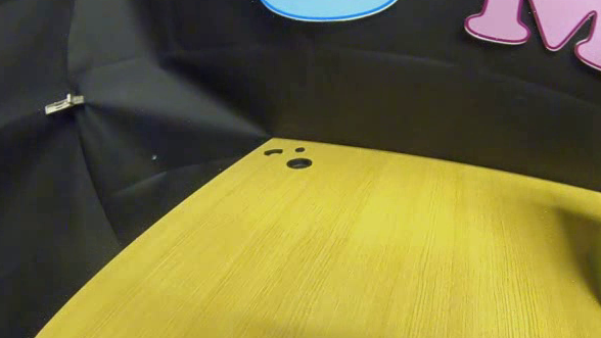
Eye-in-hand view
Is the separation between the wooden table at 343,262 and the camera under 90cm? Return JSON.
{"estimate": true}
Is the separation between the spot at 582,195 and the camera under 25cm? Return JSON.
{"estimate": false}
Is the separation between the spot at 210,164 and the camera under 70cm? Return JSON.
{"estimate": false}
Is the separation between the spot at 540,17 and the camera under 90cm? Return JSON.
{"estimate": true}
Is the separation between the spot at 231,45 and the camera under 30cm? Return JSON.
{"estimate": false}
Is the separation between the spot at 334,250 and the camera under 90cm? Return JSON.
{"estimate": true}
